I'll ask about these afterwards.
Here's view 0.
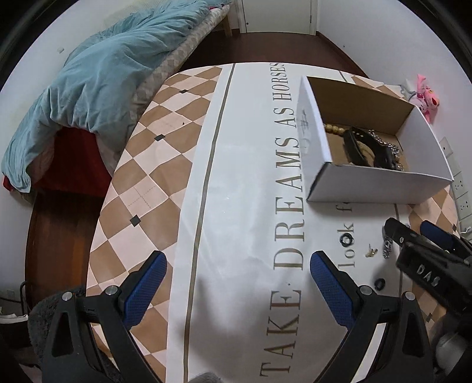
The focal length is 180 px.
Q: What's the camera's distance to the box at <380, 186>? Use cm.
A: approx. 12.3 cm
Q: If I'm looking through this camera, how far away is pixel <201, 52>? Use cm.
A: approx. 129.2 cm
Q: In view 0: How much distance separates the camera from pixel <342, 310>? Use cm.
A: approx. 6.4 cm
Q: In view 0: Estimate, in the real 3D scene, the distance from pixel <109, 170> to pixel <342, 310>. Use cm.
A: approx. 46.5 cm
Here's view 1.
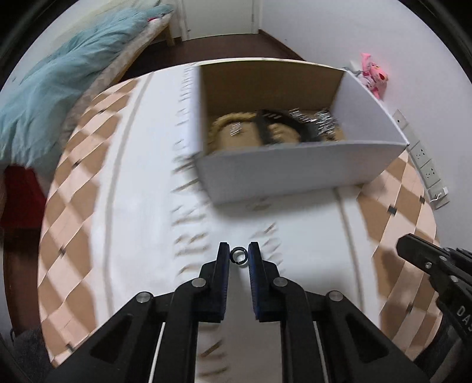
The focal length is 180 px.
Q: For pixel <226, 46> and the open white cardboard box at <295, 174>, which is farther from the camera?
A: pixel <226, 46>
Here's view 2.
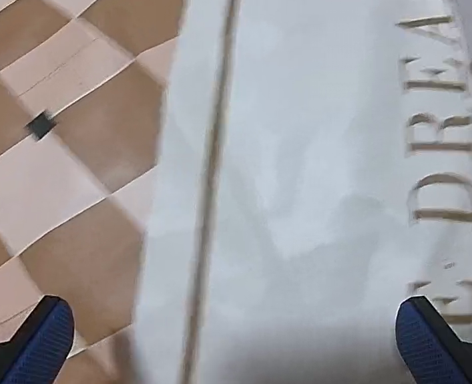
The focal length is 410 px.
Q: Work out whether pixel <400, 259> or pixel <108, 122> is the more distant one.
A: pixel <108, 122>
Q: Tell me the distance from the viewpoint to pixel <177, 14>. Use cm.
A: approx. 17.5 cm
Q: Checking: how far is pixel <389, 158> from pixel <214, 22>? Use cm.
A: approx. 9.5 cm
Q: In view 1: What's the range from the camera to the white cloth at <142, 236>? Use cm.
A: approx. 14.2 cm
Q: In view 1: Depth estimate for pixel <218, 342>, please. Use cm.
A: approx. 10.7 cm
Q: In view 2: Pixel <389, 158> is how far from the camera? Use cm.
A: approx. 14.4 cm
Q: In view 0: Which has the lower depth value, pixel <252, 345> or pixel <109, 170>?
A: pixel <252, 345>
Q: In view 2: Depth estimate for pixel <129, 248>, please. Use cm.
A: approx. 14.8 cm
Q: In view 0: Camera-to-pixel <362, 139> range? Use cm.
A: approx. 17.7 cm
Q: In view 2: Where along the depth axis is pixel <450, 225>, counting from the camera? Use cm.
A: approx. 13.3 cm
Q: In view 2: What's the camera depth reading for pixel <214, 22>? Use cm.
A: approx. 17.1 cm
